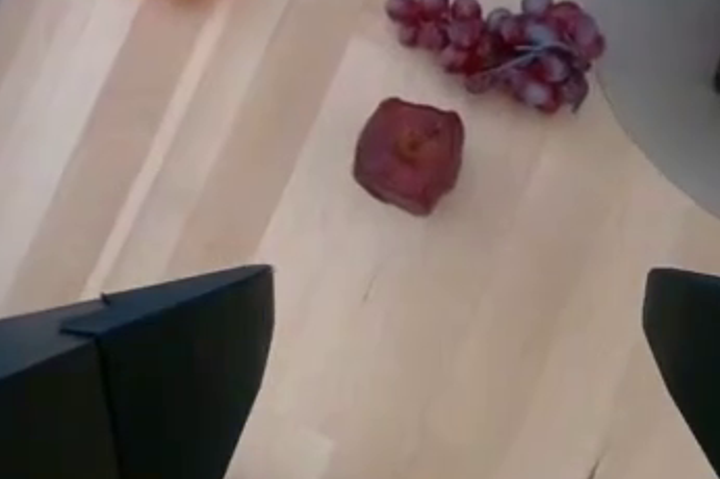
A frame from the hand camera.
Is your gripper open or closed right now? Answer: My gripper is open.
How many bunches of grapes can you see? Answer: There is one bunch of grapes.
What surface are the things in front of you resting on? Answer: A light wooden surface
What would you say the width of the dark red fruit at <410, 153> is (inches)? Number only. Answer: 2.2
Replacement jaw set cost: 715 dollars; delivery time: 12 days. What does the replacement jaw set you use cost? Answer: The replacement jaw set costs 715 dollars.
